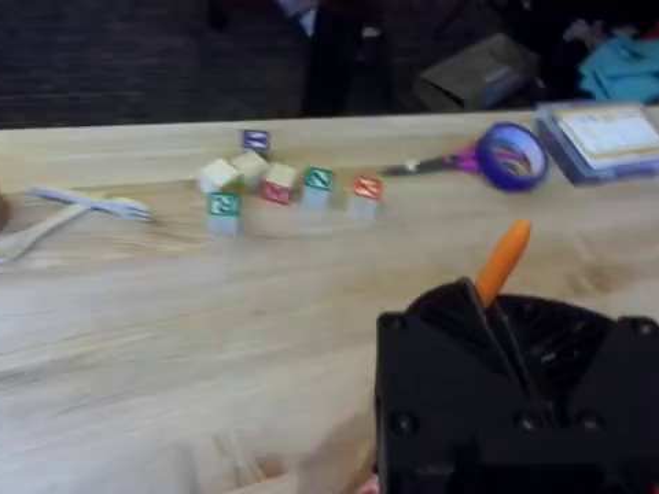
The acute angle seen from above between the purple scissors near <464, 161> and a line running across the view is 11 deg.
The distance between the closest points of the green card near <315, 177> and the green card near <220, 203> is 7.3 centimetres.
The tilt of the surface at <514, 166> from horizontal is 13 deg.
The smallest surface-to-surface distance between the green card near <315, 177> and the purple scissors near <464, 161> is 7.8 centimetres.
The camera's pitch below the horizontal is 56 deg.
